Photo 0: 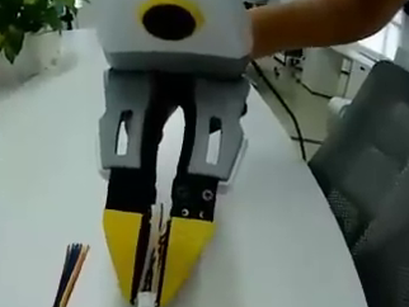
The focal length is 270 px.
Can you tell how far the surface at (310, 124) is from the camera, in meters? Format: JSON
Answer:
{"estimate_m": 2.618}
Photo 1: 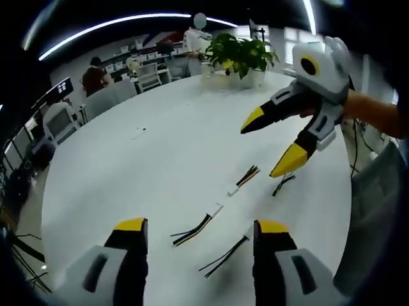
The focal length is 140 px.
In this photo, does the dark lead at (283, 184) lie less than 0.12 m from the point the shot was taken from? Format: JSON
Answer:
{"estimate": false}
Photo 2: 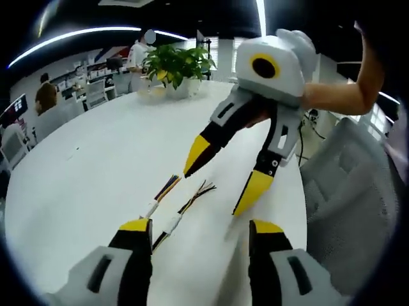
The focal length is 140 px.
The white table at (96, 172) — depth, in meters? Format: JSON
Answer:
{"estimate_m": 0.223}
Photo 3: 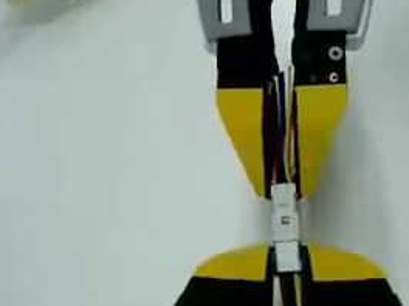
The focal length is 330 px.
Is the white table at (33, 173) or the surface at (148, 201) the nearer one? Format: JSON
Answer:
{"estimate": "surface at (148, 201)"}
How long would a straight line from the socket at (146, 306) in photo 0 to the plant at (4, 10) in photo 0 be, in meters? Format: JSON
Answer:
{"estimate_m": 0.668}
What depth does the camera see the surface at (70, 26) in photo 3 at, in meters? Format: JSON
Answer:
{"estimate_m": 0.492}
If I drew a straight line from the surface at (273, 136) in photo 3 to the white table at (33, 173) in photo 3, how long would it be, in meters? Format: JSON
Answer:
{"estimate_m": 0.258}
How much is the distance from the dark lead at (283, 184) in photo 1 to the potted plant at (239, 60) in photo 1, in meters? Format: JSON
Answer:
{"estimate_m": 0.594}
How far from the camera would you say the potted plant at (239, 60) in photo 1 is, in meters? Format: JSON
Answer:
{"estimate_m": 0.506}
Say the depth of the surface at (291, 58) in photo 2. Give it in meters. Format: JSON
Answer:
{"estimate_m": 0.073}
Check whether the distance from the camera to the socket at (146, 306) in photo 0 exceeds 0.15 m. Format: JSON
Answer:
{"estimate": false}
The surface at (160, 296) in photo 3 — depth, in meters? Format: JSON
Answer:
{"estimate_m": 0.196}
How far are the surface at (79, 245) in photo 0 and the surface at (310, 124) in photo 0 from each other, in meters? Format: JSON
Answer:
{"estimate_m": 2.743}
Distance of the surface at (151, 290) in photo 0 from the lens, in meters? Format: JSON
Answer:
{"estimate_m": 0.128}
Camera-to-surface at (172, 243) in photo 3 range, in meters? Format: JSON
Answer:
{"estimate_m": 0.216}
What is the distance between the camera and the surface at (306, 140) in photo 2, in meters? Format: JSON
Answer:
{"estimate_m": 2.252}
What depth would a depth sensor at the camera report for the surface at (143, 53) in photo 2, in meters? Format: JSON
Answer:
{"estimate_m": 1.098}
